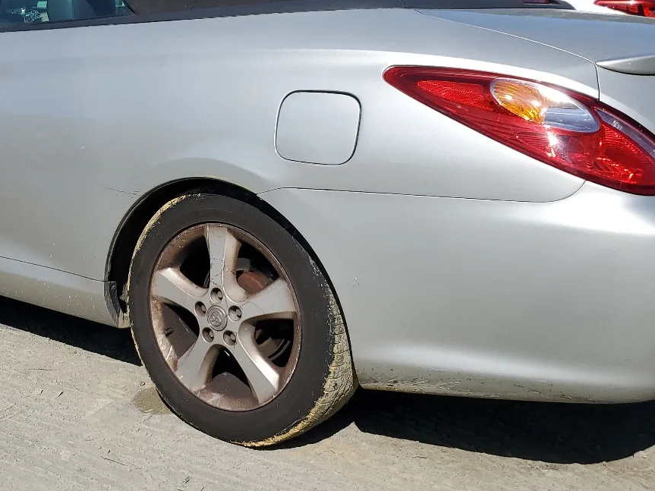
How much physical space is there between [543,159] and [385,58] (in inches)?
18.1

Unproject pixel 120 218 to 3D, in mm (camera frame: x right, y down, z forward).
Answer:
(-602, -77, 3031)

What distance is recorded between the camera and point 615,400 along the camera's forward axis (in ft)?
8.29

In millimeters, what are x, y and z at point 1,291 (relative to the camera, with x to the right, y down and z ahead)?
(-1088, 153, 3453)

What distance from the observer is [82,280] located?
10.5ft

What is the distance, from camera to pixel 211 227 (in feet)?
9.48

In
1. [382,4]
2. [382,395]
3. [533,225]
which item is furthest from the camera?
[382,395]

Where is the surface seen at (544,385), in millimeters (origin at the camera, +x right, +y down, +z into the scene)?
(505, 327, 2535)

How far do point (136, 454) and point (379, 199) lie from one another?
1035mm

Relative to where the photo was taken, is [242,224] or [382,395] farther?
[382,395]

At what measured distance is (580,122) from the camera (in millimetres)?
2414

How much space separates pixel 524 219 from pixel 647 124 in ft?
1.18

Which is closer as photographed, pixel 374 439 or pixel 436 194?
pixel 436 194

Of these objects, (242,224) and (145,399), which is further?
(145,399)

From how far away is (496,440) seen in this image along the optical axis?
10.4 ft

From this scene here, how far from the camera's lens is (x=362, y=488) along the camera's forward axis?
280 cm

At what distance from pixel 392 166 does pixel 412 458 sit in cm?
92

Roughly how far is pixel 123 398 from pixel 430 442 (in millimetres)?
975

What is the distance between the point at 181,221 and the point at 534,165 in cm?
103

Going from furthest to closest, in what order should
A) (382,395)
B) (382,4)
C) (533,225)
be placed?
(382,395), (382,4), (533,225)

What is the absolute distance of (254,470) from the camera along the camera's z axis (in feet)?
9.43

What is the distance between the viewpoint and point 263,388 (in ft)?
9.44

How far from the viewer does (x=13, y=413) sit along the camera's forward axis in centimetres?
318
